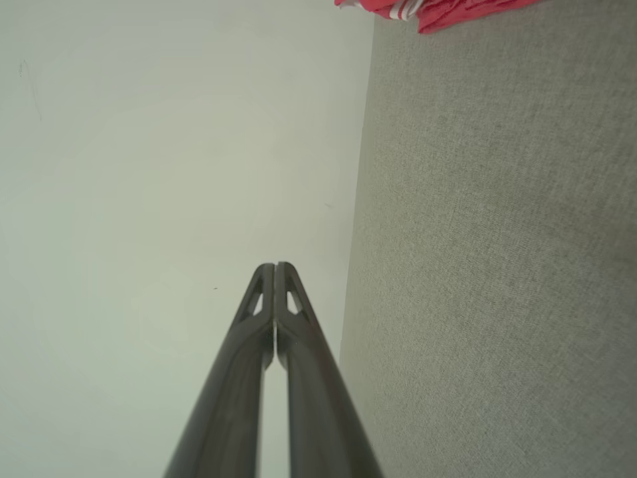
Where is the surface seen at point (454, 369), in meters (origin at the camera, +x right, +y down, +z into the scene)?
(0.091, 0.088, 0.222)

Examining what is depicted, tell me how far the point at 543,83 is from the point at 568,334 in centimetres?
11.7

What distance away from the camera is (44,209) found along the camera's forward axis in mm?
410

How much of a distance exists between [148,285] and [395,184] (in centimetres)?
38.7

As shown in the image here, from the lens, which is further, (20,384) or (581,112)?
(20,384)

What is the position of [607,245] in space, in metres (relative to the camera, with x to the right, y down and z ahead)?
(0.113, 0.003, 0.135)

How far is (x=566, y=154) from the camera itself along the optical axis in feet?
0.50

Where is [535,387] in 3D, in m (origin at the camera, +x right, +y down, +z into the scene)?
(0.107, 0.073, 0.163)

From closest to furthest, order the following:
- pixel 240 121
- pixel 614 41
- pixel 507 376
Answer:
pixel 614 41 → pixel 507 376 → pixel 240 121

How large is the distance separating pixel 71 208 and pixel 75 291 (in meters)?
0.12

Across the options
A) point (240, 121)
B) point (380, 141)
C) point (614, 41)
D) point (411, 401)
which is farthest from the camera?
point (240, 121)

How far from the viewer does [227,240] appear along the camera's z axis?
1.603ft

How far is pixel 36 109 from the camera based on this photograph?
1.252 feet

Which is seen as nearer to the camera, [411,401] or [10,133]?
[411,401]

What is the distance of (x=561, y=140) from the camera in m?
0.15

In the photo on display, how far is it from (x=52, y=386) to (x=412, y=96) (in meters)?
0.67

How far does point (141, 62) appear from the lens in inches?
15.47

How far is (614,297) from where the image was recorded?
13.2 centimetres

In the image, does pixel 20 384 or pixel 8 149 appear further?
pixel 20 384

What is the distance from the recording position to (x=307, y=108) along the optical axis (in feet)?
1.55

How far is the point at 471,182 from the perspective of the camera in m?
0.21

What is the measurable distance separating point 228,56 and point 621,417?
0.48 meters

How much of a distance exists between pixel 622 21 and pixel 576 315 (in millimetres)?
115
